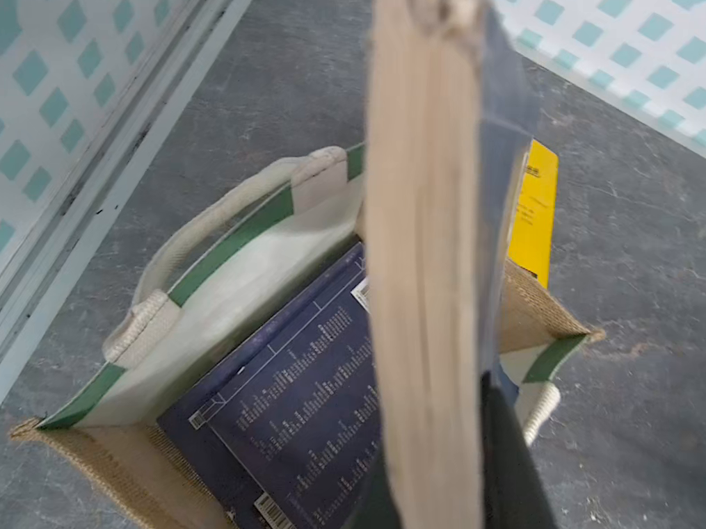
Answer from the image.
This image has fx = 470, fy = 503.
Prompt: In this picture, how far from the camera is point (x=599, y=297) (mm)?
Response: 545

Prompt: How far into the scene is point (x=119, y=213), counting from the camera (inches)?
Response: 19.6

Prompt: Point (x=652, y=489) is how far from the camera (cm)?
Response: 49.7

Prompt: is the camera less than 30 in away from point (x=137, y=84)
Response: yes

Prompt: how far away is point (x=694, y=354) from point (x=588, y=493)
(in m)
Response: 0.230

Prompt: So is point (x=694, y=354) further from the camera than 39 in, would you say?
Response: no

